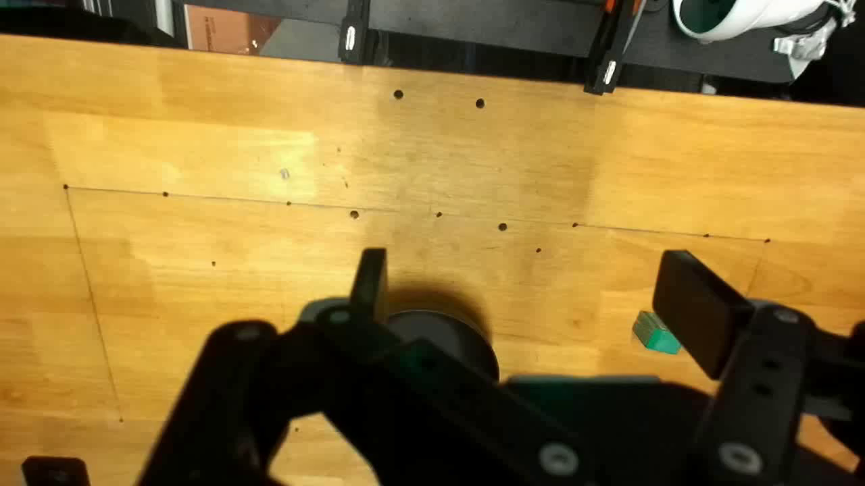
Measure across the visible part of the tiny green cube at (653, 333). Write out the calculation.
Physical size ≈ 5.7 cm
Opposite edges: (638, 315), (670, 354)
Apparent size = √((670 − 638)² + (354 − 315)²) = 50 px
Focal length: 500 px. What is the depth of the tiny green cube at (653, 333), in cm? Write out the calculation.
Distance = focal length × physical size ÷ apparent size = 500 × 5.7 ÷ 50 = 57.0 cm
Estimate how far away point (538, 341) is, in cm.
56.7
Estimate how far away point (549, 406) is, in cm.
8.4
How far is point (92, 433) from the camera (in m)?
0.616
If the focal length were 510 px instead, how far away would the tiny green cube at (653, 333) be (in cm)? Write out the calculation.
Distance = focal length × physical size ÷ apparent size = 510 × 5.7 ÷ 50 = 58.1 cm
